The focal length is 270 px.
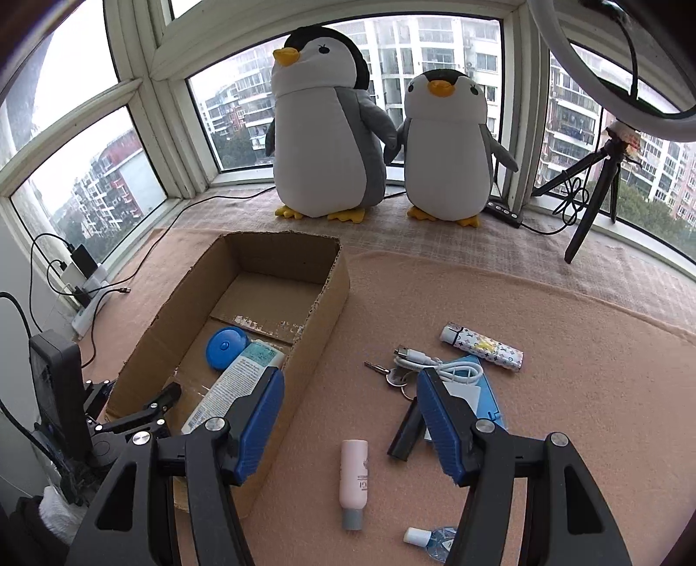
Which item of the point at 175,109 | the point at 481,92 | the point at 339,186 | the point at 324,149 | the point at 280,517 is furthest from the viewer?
the point at 175,109

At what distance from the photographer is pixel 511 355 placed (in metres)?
0.204

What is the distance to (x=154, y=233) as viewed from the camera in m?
0.483

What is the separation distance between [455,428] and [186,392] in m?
0.265

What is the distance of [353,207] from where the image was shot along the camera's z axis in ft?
1.225

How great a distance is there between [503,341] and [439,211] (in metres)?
0.197

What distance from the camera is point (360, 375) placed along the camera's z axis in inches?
9.04

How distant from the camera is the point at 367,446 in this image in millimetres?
189

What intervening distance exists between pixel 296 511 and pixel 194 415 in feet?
0.375

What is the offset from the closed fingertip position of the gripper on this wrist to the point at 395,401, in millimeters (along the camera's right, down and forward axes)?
(37, 46, 81)

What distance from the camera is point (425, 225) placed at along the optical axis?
353 mm

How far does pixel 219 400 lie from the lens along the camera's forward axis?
191 mm

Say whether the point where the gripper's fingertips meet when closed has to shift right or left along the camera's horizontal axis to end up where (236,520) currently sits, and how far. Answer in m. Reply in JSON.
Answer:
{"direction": "left", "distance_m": 0.027}

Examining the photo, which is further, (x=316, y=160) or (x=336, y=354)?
(x=316, y=160)

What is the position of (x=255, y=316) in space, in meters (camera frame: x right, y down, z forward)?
(-0.103, 0.016, 0.280)

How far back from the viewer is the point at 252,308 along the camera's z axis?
0.289 m

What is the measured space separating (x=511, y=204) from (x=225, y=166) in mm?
646

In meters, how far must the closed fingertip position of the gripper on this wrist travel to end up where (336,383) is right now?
0.105

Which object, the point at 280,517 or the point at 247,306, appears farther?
the point at 247,306

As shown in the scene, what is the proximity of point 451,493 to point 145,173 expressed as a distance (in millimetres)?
808

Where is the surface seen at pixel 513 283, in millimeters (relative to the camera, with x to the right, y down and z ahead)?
(186, -22, 266)

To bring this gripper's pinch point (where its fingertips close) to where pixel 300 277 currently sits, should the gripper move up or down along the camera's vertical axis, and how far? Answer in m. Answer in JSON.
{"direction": "up", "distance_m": 0.064}

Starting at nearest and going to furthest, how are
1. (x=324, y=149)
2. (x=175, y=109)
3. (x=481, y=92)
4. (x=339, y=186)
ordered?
(x=481, y=92), (x=324, y=149), (x=339, y=186), (x=175, y=109)

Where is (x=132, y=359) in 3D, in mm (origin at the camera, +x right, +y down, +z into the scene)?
(-217, 57, 198)

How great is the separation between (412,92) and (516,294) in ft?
0.875

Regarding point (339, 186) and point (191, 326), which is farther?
point (339, 186)

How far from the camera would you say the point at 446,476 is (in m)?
0.164
